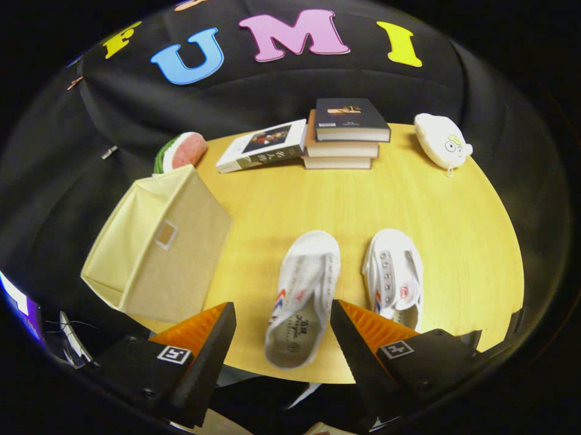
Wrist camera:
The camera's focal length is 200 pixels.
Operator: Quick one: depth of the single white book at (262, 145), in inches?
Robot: 19.5 in
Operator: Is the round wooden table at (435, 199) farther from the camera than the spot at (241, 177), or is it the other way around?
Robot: the spot at (241, 177)
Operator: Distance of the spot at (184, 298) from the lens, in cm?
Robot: 26.0 cm
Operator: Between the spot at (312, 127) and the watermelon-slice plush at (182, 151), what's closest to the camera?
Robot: the spot at (312, 127)
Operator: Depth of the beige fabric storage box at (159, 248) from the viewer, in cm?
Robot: 21.8 cm
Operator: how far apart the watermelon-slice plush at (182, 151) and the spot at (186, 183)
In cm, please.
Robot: 40.6 cm
